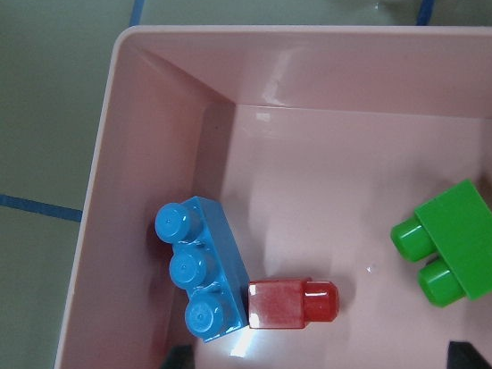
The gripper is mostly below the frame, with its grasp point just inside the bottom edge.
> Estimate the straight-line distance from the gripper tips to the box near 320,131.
18.7 centimetres
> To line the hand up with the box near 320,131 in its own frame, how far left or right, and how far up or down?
1.2 centimetres right, then 9.8 centimetres up
